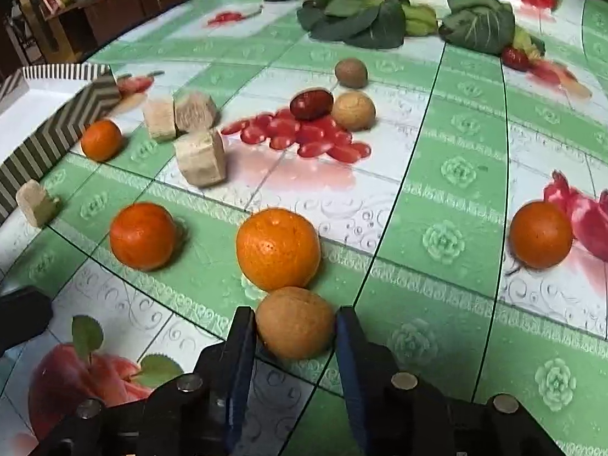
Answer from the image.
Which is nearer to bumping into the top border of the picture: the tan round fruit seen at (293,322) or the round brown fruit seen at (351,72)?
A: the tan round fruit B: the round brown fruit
B: the round brown fruit
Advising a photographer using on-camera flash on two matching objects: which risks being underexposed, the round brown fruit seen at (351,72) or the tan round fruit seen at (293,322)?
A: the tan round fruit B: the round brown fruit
B: the round brown fruit
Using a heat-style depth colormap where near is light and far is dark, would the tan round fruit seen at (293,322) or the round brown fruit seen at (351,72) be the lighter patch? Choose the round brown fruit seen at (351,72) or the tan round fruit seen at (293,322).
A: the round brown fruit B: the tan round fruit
B: the tan round fruit
